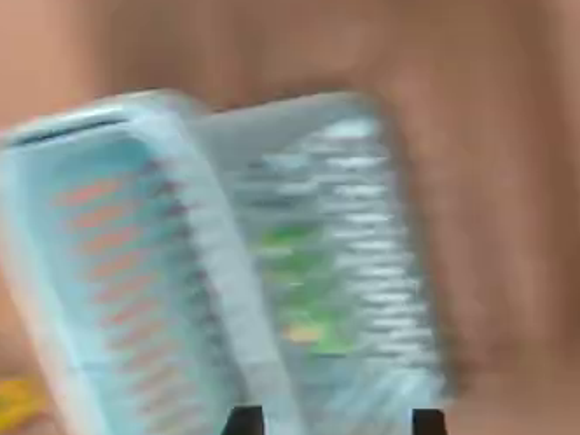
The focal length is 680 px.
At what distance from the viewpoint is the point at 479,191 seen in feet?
1.405

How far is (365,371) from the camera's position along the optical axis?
56.1 cm

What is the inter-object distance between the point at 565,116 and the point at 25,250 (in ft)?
1.194

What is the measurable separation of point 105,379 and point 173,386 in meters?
0.058

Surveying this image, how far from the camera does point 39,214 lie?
0.484 m

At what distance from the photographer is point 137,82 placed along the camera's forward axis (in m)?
0.629

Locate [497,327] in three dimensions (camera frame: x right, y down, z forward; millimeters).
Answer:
(144, 77, 458)

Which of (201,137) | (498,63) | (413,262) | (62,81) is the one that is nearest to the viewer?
(201,137)

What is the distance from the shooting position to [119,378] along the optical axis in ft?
1.722

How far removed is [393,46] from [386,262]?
0.520 ft

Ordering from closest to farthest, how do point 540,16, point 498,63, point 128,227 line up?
point 540,16 → point 498,63 → point 128,227

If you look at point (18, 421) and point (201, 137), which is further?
point (18, 421)

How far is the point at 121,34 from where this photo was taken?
0.619 meters

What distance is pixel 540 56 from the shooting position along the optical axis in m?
0.368

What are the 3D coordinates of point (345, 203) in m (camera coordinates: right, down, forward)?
(0.042, -0.011, 0.504)

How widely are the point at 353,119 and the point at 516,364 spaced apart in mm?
203

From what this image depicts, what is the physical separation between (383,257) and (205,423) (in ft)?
0.687

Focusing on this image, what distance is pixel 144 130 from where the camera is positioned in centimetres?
33.0

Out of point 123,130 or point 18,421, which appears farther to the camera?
point 18,421

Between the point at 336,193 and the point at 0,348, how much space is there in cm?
80.5

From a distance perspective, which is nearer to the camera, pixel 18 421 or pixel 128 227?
pixel 128 227

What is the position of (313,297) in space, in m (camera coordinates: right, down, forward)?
(0.020, 0.063, 0.538)

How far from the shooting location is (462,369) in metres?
0.493
